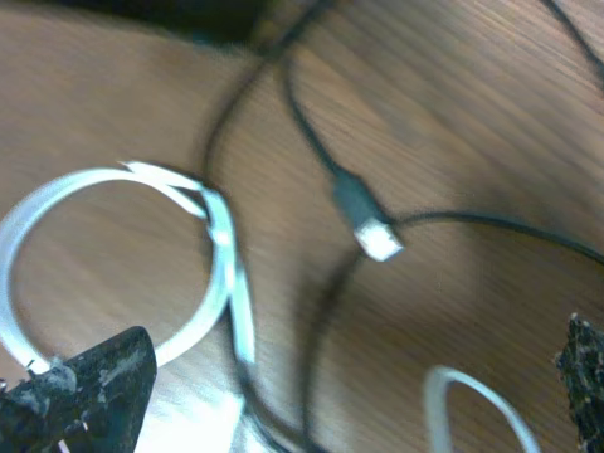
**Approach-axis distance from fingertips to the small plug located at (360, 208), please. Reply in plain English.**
The remaining forward travel before the fingers are even with the small plug located at (360, 208) is 3.8 inches.

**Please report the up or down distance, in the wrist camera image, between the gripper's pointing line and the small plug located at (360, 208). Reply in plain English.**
The gripper's vertical error to the small plug located at (360, 208), expressed in its own frame, is 0.1 inches up.

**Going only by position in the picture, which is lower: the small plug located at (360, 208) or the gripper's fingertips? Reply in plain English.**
The gripper's fingertips are lower in the picture.

